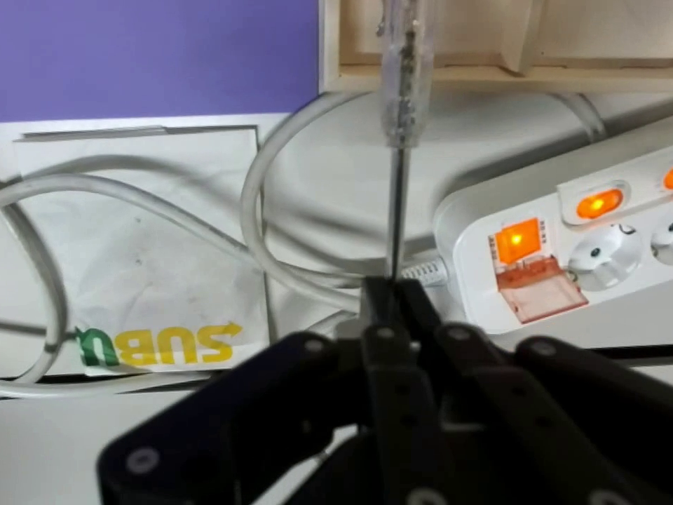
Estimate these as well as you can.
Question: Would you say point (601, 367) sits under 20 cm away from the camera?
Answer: Yes

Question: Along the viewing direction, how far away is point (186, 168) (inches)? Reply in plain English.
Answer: In this image, the depth of point (186, 168) is roughly 10.6 in.

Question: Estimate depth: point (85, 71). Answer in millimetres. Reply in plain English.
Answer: In this image, the depth of point (85, 71) is roughly 243 mm.

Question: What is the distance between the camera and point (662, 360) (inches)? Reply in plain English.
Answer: From where the picture was taken, point (662, 360) is about 15.1 in away.

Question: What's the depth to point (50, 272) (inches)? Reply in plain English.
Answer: The camera sees point (50, 272) at a depth of 11.5 in.

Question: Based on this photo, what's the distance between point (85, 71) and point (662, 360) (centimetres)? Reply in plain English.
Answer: The direct distance between point (85, 71) and point (662, 360) works out to 41.4 cm.

